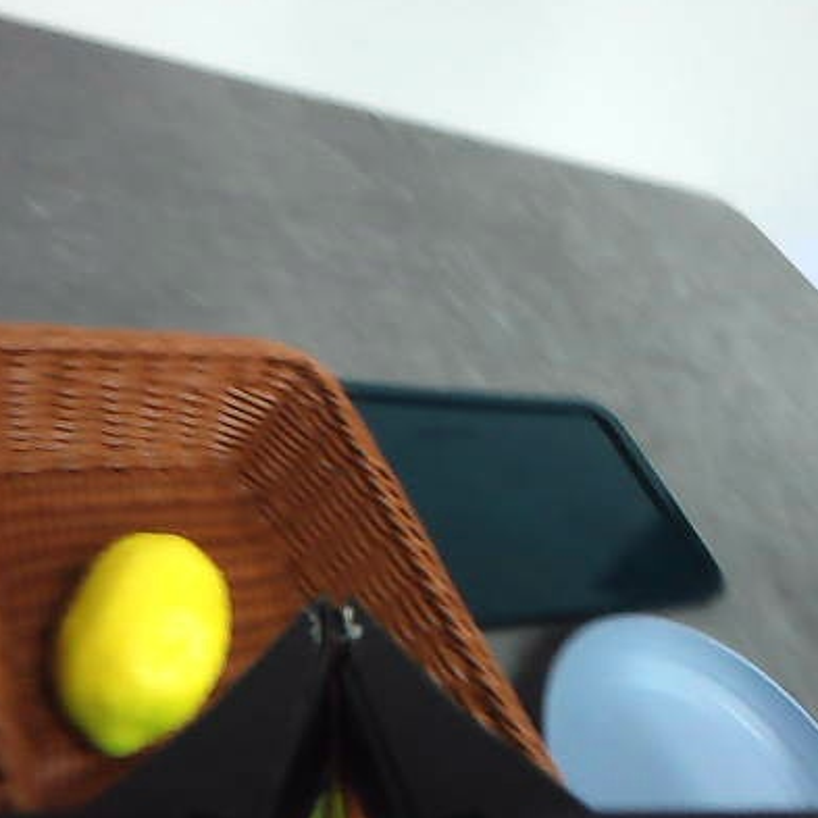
claw tip to the plate near (662, 721) distance - 16 in
TCP lateral offset to the basket near (42, 440) - Left by 5 in
finger-to-lemon near (144, 631) gap - 7 in
jaw tips to the basket near (42, 440) forward along the approach axis - 10 in
